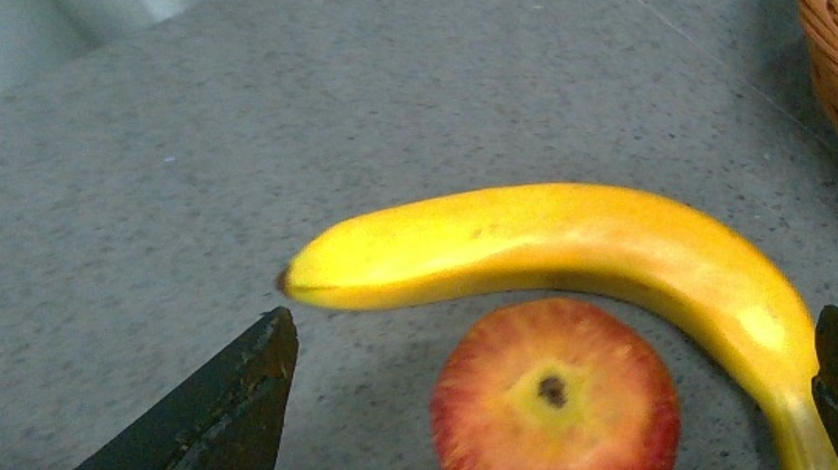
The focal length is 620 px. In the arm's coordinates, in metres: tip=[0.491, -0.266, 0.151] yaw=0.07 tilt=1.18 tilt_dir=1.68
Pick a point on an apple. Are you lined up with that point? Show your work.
Apple: pixel (553, 419)
Where the gripper would land, going straight down: (541, 427)
Gap right in the picture ≈ 0.003 m
Gap up in the picture ≈ 0.002 m
Picture right, in the arm's axes = (cos(yaw), sin(yaw)) = (cos(0.07), sin(0.07)) = (0.998, 0.070)
Picture up, in the arm's axes = (-sin(yaw), cos(yaw)) = (-0.070, 0.998)
Move = gap right × picture right + gap up × picture up = 0.003 × (0.998, 0.070) + 0.002 × (-0.070, 0.998) = (0.003, 0.002) m
Target = tip + move = (0.491, -0.266) + (0.003, 0.002) = (0.494, -0.264) m
Length of the move = √(0.003² + 0.002²) = 0.004 m
Lined up (within 0.02 m)? 0.004 < 0.02, so yes
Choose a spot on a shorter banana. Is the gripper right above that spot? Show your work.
Shorter banana: pixel (567, 247)
Where the gripper would land, going straight down: (541, 427)
Gap right in the picture ≈ 0.012 m
Gap up in the picture ≈ 0.066 m
Picture right, in the arm's axes = (cos(yaw), sin(yaw)) = (cos(0.07), sin(0.07)) = (0.998, 0.070)
Picture up, in the arm's axes = (-sin(yaw), cos(yaw)) = (-0.070, 0.998)
Move = gap right × picture right + gap up × picture up = 0.012 × (0.998, 0.070) + 0.066 × (-0.070, 0.998) = (0.007, 0.067) m
Target = tip + move = (0.491, -0.266) + (0.007, 0.067) = (0.498, -0.199) m
Length of the move = √(0.007² + 0.067²) = 0.067 m
Lined up (within 0.02 m)? 0.067 ≥ 0.02, so no
